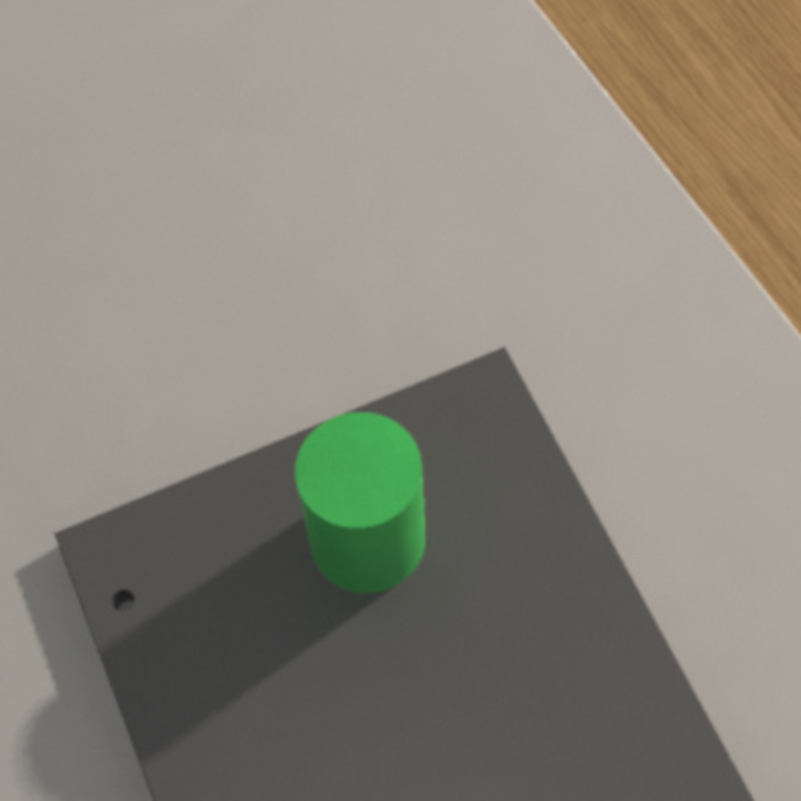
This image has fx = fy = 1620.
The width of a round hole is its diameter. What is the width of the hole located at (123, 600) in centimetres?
0.7 cm
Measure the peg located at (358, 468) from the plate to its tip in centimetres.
4.8 cm
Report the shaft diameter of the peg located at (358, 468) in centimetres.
3.3 cm
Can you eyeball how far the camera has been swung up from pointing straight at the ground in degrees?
27 deg
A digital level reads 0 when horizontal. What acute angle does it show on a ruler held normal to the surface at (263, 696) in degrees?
90 deg
